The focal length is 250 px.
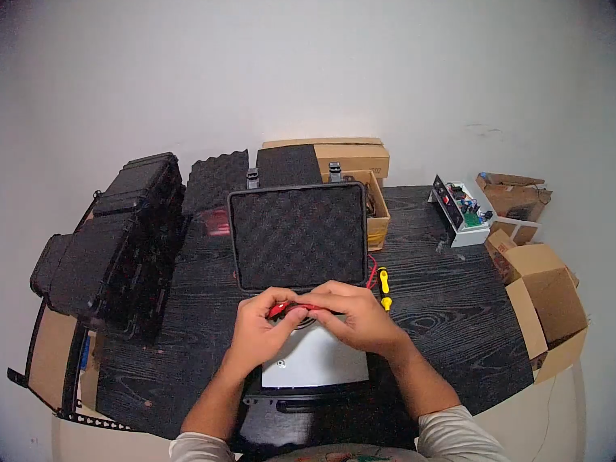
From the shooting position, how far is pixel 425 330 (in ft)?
1.70

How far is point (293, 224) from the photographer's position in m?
0.49

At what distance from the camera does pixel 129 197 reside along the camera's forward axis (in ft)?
1.69

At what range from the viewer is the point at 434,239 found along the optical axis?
2.305ft

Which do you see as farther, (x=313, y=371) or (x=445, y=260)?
(x=445, y=260)

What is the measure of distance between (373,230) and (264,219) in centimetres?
28.6

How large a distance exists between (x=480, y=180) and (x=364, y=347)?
146.2 centimetres

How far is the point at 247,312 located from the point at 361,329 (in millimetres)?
152

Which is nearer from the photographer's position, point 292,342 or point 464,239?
point 292,342

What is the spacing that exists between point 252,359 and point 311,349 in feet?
0.53

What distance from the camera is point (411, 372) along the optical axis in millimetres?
312

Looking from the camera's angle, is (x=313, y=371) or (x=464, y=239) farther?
(x=464, y=239)

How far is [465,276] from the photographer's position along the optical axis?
598 mm

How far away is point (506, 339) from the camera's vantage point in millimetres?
463

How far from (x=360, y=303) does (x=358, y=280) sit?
0.699ft

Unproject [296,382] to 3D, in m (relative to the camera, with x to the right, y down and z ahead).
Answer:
(-0.021, 0.285, 0.403)

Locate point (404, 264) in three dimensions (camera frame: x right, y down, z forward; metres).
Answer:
(0.265, 0.091, 0.642)

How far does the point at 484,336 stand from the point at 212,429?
2.119 feet

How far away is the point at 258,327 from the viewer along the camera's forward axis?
0.31 m

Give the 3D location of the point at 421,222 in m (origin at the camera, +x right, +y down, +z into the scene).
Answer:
(0.370, -0.029, 0.755)

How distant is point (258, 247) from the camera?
1.634ft
